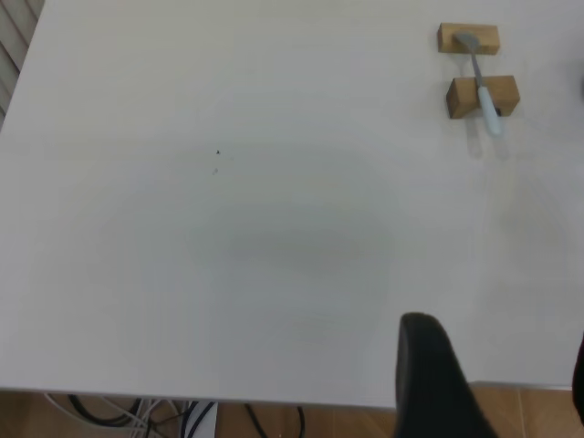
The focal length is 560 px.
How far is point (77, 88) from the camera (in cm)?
59.2
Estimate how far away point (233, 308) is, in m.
0.488
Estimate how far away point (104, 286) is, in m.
0.496
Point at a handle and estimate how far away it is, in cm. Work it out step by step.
Location: (491, 118)
Opposite edges: (483, 85), (496, 136)
Apparent size = sqrt((496 - 483)**2 + (136 - 85)**2) = 53 px
True size ~ 5.2 cm
Depth = focal length * true size / apparent size = 560 * 5.2 / 53 = 54.9 cm
